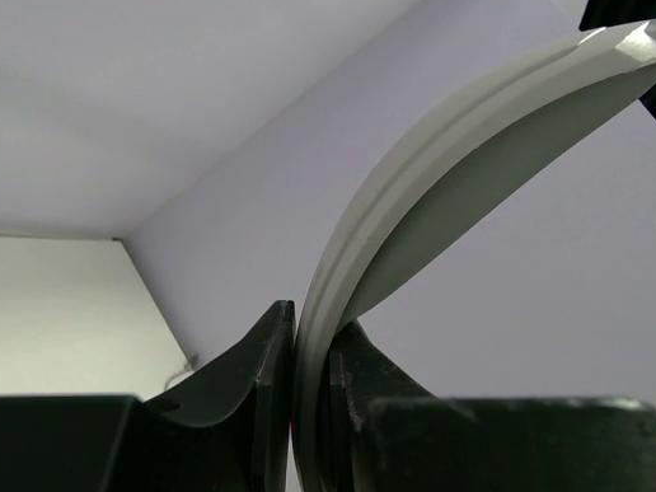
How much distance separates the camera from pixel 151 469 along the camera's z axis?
4.3 centimetres

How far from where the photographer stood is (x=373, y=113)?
912 mm

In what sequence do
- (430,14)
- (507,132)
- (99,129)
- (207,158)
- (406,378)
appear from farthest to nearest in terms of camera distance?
(207,158), (430,14), (99,129), (507,132), (406,378)

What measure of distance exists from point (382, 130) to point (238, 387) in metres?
0.86

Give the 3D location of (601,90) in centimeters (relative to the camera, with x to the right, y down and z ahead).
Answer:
(5.9, -3.3, 10.6)

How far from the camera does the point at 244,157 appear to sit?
98.8cm

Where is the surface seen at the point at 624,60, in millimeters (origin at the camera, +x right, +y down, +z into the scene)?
(57, -36, 95)

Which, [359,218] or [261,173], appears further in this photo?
[261,173]

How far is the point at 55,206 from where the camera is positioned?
824 millimetres

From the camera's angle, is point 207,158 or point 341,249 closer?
point 341,249

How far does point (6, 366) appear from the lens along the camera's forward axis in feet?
2.15

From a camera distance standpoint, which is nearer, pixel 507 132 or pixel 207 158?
pixel 507 132

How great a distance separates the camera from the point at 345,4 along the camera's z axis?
0.79 meters

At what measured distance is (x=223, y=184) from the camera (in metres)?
1.00

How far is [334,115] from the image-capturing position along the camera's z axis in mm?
933

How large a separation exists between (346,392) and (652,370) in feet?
2.80

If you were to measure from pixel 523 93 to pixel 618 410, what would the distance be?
0.07 m

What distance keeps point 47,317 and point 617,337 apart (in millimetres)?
889

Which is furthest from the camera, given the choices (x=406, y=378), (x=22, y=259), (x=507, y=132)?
(x=22, y=259)

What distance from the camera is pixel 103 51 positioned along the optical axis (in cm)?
60.2

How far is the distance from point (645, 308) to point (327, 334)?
0.82 metres

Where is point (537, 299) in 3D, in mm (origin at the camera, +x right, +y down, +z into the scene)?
(340, 87, 804)

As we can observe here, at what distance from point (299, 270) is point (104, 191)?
0.37m
